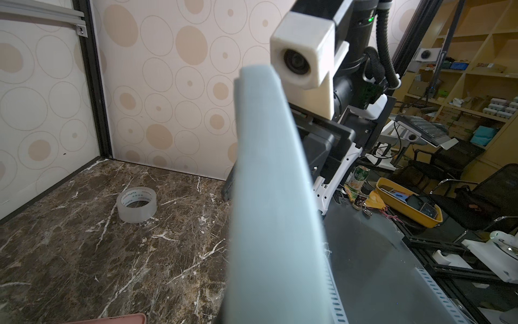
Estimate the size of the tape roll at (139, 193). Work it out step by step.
Actual span ≈ 10.4 cm
Edges: (134, 187), (139, 222)
Span in pixels = √((139 − 134)² + (222 − 187)²) = 35 px
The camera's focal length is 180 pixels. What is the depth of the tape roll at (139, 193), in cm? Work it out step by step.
Depth = focal length × actual span / span in pixels = 180 × 10.4 / 35 = 53.5 cm
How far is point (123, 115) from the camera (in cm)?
70.4
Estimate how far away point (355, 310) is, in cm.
45.1
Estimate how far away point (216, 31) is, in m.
0.586
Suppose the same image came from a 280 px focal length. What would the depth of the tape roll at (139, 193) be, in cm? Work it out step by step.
Depth = focal length × actual span / span in pixels = 280 × 10.4 / 35 = 83.2 cm
